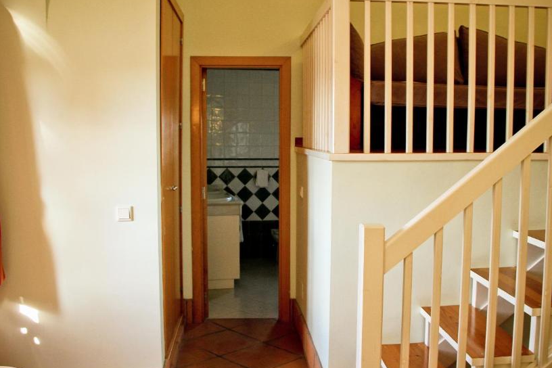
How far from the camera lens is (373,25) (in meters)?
3.82

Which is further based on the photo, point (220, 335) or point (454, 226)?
point (220, 335)

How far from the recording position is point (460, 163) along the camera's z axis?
255 cm

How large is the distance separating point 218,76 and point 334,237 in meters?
3.95

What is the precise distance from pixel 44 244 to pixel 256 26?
7.34 ft

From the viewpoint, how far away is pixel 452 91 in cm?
247

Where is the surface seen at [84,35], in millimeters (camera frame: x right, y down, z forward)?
(-1023, -793, 2619)

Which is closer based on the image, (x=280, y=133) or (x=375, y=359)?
(x=375, y=359)

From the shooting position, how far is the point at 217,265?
4687 millimetres

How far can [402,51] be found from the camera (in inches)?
126

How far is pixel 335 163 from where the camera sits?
2481 mm

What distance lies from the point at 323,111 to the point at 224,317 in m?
2.19

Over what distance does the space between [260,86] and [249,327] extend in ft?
10.4

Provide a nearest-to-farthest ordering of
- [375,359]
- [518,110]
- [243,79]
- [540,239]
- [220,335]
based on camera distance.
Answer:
[375,359], [540,239], [518,110], [220,335], [243,79]

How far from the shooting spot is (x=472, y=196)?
5.62 feet

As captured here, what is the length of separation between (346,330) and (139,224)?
1.27 m

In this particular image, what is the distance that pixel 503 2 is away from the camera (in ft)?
8.03

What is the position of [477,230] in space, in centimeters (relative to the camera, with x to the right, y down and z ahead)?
(107, 25, 256)

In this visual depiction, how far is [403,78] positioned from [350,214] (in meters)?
1.11

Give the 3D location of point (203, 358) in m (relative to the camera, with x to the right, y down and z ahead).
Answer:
(-0.51, 1.22, 3.42)

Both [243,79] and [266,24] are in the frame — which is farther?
[243,79]

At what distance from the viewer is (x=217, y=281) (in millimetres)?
4763

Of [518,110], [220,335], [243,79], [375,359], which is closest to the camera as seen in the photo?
[375,359]
